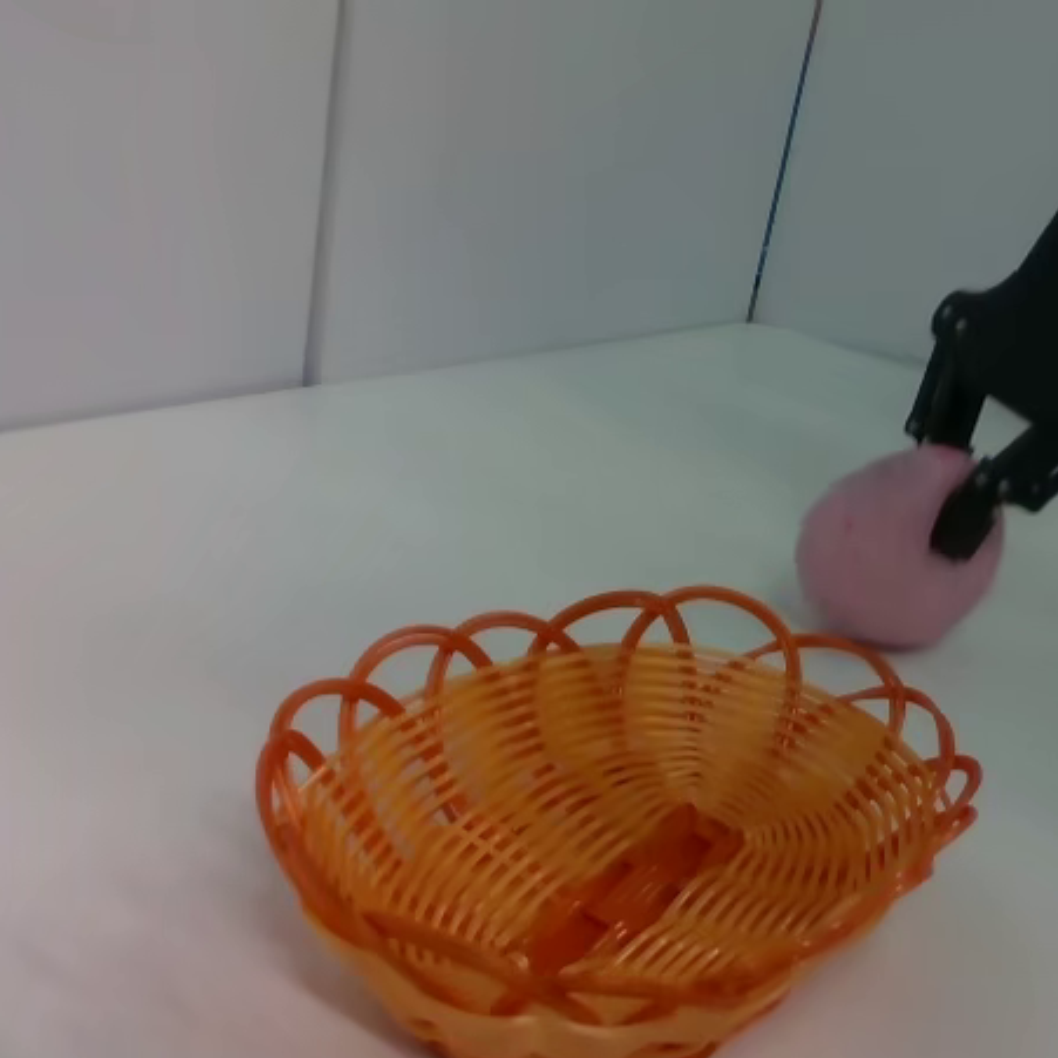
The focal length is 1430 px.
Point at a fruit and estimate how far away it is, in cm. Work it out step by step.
Position in the image: (885, 554)
Opposite edges: (857, 472), (947, 631)
Apparent size = sqrt((947 - 857)^2 + (631 - 472)^2) = 183 px
Real size ≈ 6.0 cm
Depth = focal length * real size / apparent size = 1430 * 6.0 / 183 = 46.9 cm
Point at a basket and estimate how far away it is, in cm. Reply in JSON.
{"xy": [613, 857], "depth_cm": 32.0}
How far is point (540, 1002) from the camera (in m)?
0.232
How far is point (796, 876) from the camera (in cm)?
32.1
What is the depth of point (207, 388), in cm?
55.4
